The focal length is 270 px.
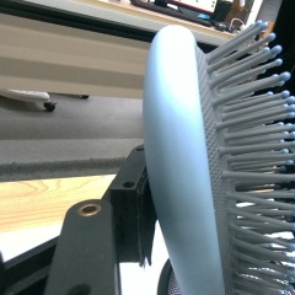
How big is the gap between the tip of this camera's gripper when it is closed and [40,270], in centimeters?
7.1

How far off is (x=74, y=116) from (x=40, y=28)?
720 mm

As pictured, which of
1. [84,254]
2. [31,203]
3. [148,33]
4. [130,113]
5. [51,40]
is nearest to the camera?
[84,254]

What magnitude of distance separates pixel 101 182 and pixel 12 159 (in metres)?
1.097

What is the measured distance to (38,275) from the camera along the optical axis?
0.068m

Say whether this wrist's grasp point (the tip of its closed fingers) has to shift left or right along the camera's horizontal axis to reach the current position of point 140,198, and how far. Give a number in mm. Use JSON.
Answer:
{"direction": "left", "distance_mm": 30}

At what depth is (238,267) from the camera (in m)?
0.080

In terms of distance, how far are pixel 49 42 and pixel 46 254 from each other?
1.221m

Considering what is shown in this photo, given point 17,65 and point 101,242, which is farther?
point 17,65

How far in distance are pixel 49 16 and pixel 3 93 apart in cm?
100.1

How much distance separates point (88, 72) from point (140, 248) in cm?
127.2

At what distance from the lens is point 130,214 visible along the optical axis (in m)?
0.078

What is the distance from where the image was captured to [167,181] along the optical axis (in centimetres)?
6.9

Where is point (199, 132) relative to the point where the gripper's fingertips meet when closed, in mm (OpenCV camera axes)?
(-15, -11, -44)

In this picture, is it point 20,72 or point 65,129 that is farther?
point 65,129

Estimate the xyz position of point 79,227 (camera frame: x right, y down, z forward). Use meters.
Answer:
(-0.016, 0.019, 0.066)

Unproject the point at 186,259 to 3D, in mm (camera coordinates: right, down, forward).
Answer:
(11, 30, 71)

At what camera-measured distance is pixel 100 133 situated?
65.73 inches

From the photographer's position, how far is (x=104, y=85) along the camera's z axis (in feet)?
4.361

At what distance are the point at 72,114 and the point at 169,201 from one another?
5.881ft

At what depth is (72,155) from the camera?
1433 millimetres

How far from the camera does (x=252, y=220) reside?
0.257 ft

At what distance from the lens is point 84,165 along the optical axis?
1.382 metres

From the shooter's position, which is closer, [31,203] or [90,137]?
[31,203]

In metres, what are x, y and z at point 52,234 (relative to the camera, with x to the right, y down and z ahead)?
(-0.089, 0.083, 0.271)

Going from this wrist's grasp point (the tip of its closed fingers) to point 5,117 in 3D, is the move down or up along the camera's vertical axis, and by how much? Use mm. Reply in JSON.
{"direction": "up", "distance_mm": 174}

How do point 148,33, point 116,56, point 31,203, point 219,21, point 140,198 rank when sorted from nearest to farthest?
point 140,198
point 31,203
point 148,33
point 116,56
point 219,21
